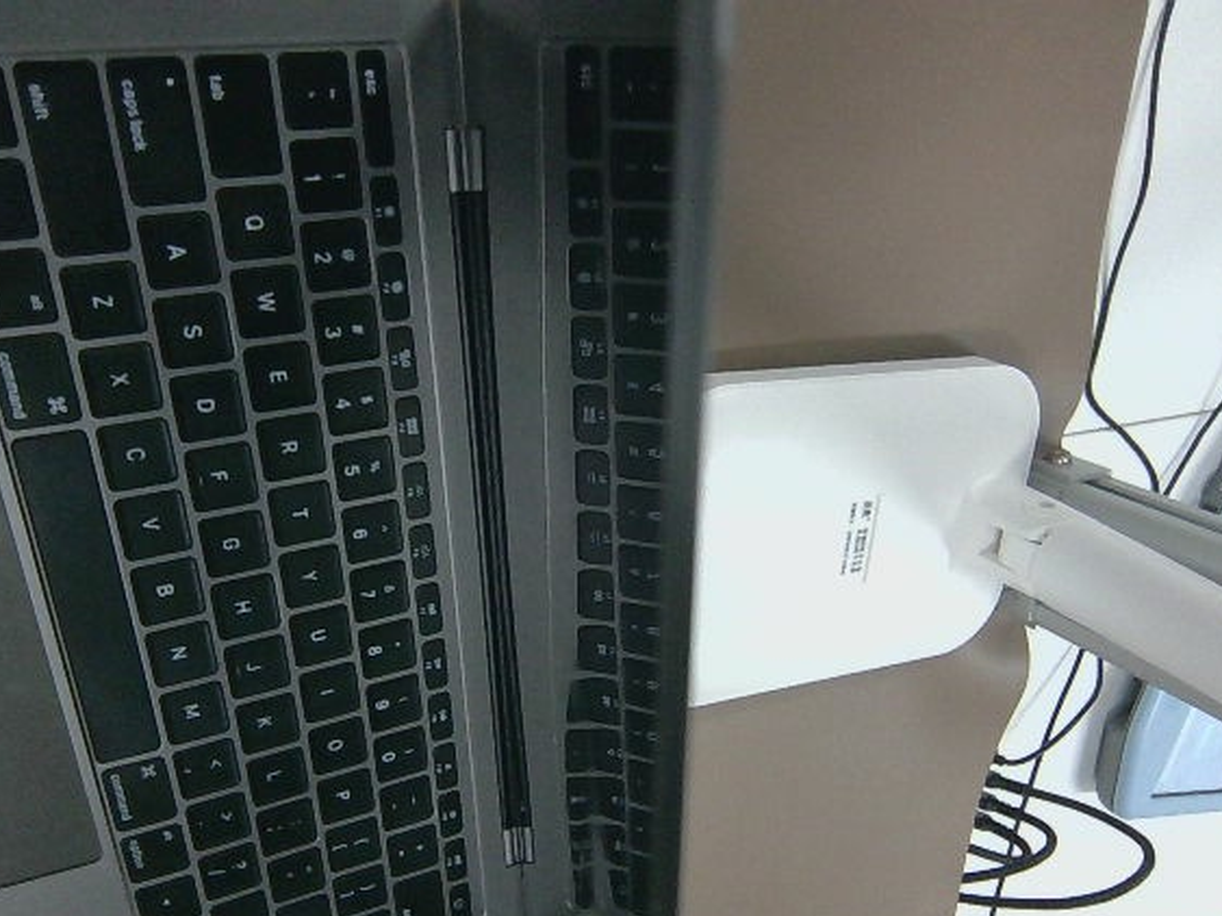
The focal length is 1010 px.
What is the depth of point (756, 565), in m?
0.345
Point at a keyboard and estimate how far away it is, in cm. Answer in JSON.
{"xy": [181, 229], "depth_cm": 23.9}
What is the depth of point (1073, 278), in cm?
38.9
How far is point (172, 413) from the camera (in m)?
0.253
